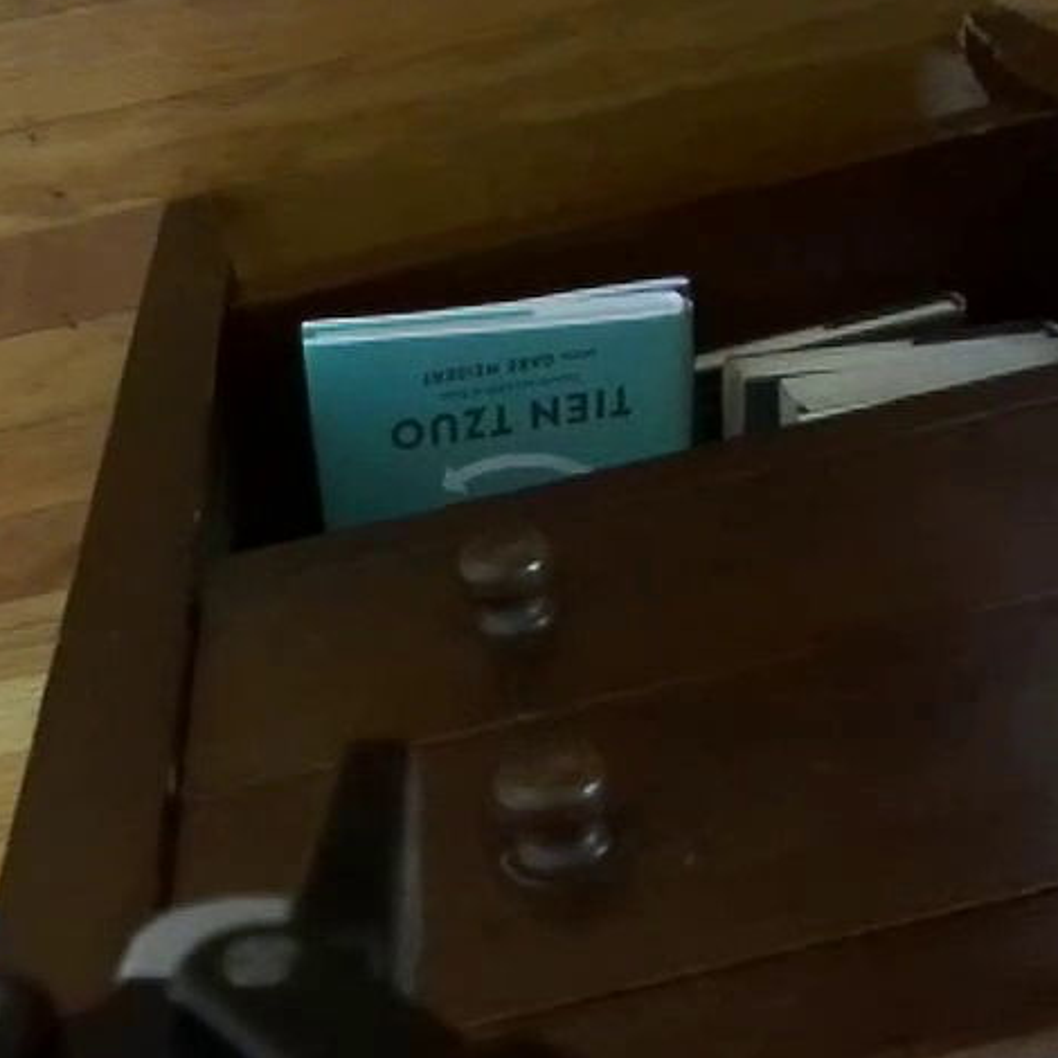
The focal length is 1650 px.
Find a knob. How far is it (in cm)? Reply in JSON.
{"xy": [503, 557], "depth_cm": 44.5}
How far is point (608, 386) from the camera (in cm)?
69.4
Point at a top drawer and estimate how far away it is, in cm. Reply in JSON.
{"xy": [883, 523], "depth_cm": 46.2}
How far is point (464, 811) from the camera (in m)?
0.387
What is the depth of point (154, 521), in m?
0.540
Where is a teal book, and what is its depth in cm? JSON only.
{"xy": [473, 399], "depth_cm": 69.0}
